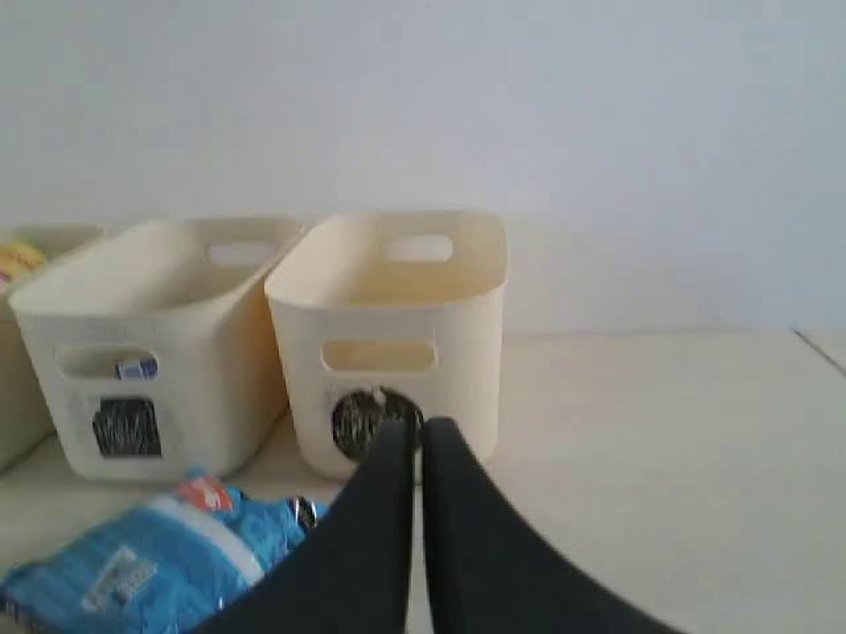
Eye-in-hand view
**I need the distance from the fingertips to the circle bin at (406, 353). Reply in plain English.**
The gap between the jaw tips and the circle bin at (406, 353) is about 38.1 cm.

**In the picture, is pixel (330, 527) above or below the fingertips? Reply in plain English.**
Pixel (330, 527) appears below the fingertips in the picture.

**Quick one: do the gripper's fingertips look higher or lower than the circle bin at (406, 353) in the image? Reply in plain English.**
The gripper's fingertips are lower in the image.

